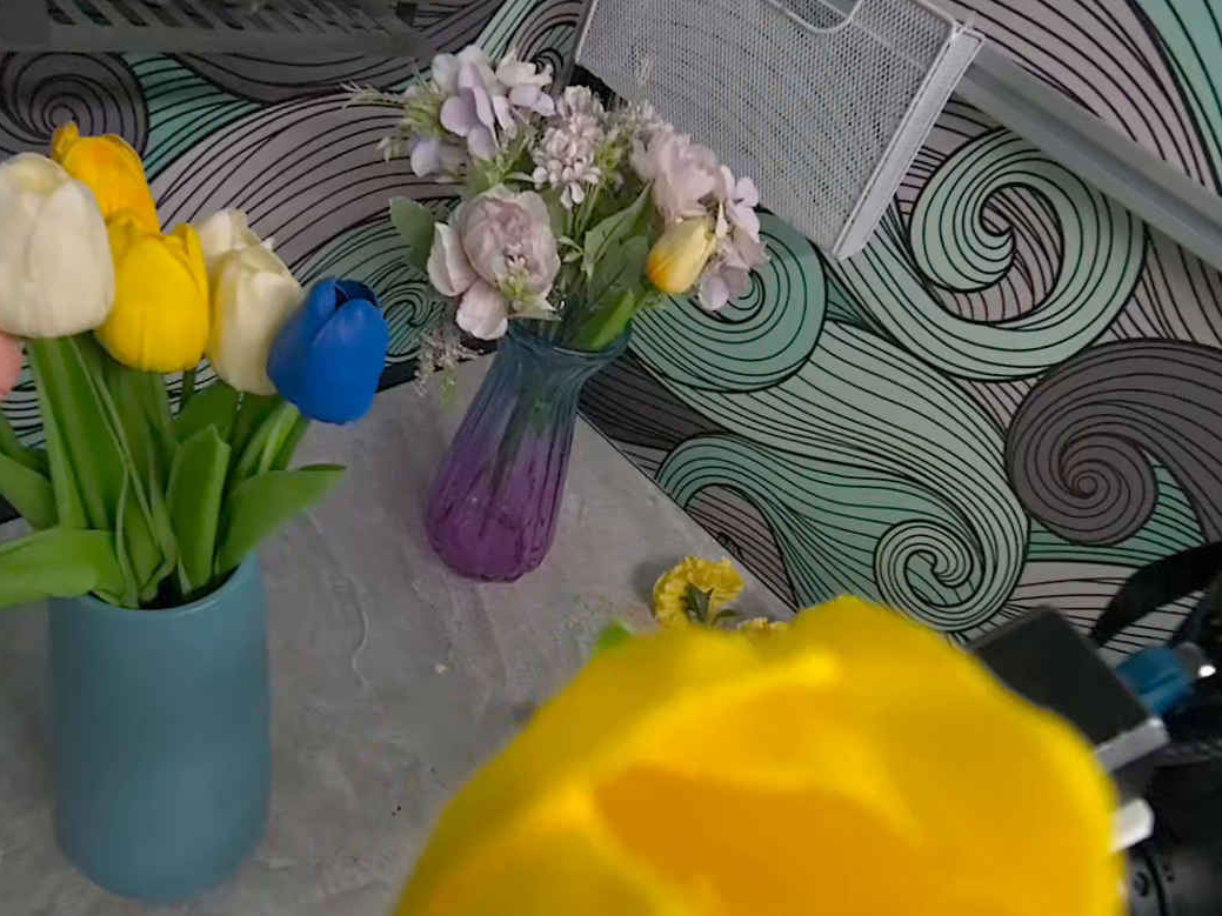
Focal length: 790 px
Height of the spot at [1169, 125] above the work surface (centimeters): 42.8
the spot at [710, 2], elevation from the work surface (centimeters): 36.5
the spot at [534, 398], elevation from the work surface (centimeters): 16.5
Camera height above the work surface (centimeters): 48.3
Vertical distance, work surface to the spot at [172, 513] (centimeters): 24.3
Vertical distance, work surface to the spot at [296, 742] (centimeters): 0.0
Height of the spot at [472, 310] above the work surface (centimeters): 26.1
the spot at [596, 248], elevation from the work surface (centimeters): 26.5
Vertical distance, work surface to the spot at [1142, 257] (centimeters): 36.1
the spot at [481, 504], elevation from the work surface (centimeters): 6.5
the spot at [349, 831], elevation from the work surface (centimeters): 0.0
